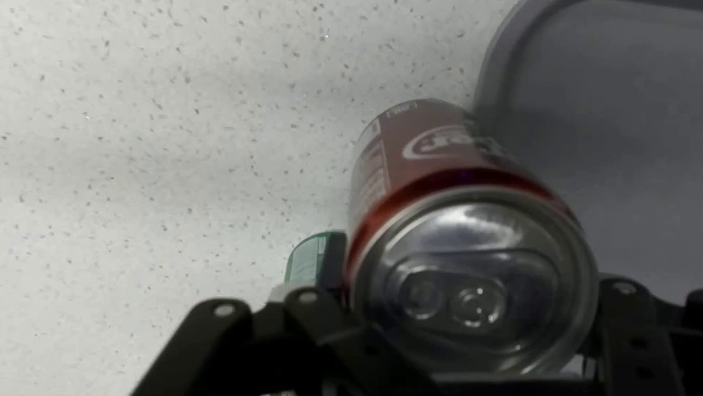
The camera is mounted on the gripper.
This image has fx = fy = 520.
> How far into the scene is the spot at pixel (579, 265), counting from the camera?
about 12.5 cm
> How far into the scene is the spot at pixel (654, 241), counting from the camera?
about 31.3 cm
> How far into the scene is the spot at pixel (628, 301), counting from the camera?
about 11.9 cm
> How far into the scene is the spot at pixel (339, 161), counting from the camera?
about 28.7 cm
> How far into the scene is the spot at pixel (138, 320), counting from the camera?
about 33.6 cm
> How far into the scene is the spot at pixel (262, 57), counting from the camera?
about 26.0 cm
